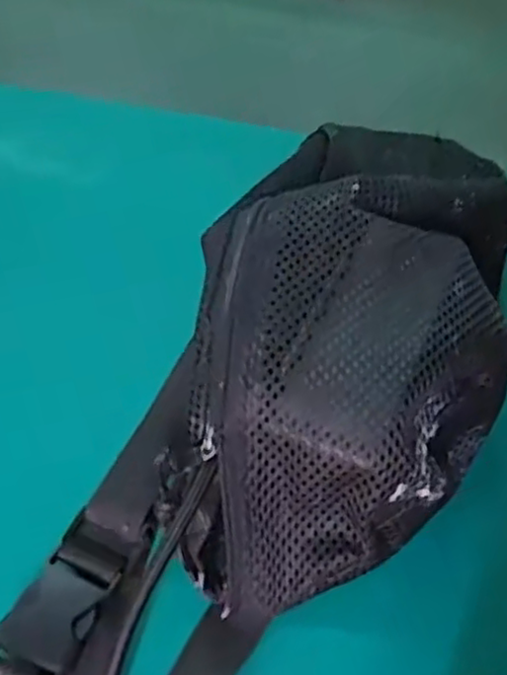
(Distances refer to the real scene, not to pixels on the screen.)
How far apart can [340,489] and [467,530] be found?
0.08 m

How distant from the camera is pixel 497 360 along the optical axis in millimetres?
289

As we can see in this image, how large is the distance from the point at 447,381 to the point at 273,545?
96 millimetres

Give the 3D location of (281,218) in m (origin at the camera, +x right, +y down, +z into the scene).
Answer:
(0.012, -0.049, 0.288)

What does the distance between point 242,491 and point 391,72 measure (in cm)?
39.7

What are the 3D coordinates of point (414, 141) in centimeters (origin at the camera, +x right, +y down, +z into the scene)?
(9.1, -10.9, 38.7)

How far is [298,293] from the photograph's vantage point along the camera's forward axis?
0.889 ft

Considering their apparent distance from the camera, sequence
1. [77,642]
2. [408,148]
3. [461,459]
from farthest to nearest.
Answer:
[408,148] > [461,459] > [77,642]

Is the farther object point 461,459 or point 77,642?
point 461,459

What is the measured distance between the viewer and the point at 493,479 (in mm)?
309

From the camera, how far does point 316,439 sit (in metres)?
0.26

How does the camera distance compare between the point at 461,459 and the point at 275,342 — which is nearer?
the point at 275,342

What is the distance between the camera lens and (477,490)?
0.31 meters

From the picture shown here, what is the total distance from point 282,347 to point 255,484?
53 mm

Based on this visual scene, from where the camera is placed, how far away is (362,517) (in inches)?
10.39

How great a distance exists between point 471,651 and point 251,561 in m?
0.10

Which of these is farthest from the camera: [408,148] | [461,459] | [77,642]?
[408,148]

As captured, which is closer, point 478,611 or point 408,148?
point 478,611

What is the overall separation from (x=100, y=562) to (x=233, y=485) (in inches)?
2.65

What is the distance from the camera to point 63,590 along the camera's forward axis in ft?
0.88

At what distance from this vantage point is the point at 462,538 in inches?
11.75

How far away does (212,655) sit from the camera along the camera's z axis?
26.8cm

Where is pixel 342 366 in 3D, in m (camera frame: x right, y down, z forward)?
(0.035, 0.011, 0.265)
